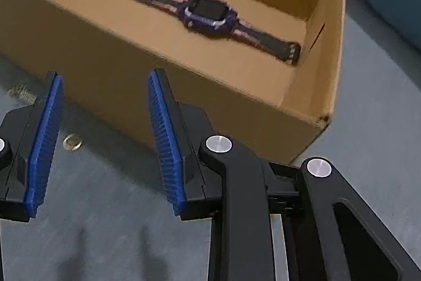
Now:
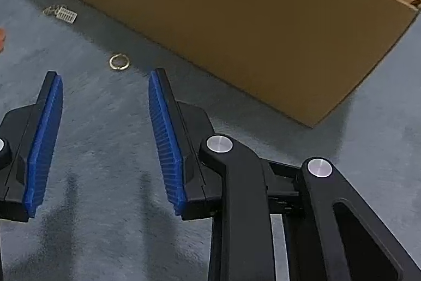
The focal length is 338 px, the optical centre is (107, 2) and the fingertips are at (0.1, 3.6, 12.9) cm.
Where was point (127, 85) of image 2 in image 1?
[79, 162]
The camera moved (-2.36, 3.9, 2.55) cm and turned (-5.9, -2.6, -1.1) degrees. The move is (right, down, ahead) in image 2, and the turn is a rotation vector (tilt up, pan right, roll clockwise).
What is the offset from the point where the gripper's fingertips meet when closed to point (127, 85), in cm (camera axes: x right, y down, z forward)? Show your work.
Same point in image 1: (79, 162)
Lens distortion: too large to triangulate
Depth ≈ 20.4 cm
Right of the camera = (x − centre x) × depth ÷ focal length = (127 − 107) × 20.4 ÷ 338 = 1.2 cm
Down from the camera = (y − centre y) × depth ÷ focal length = (85 − 2) × 20.4 ÷ 338 = 5.0 cm
From the fingertips = (right, down, depth) − fingertips = (1.2, 5.0, 20.4) − (0.1, 3.6, 12.9) = (1.1, 1.4, 7.5) cm
Between the fingers? no
